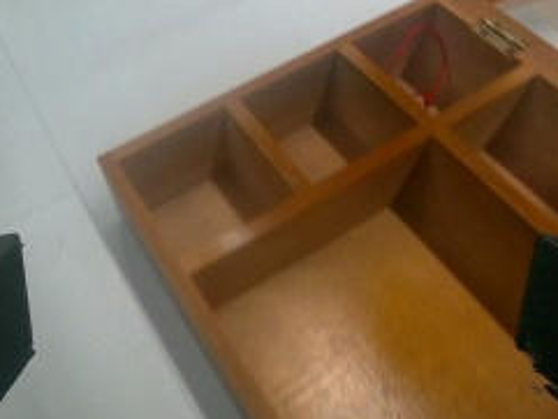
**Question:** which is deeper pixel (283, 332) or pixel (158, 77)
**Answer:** Pixel (158, 77) sits farther back.

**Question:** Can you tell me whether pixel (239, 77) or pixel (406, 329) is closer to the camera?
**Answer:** The nearer one is pixel (406, 329).

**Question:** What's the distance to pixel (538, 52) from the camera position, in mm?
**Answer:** Roughly 249 millimeters.

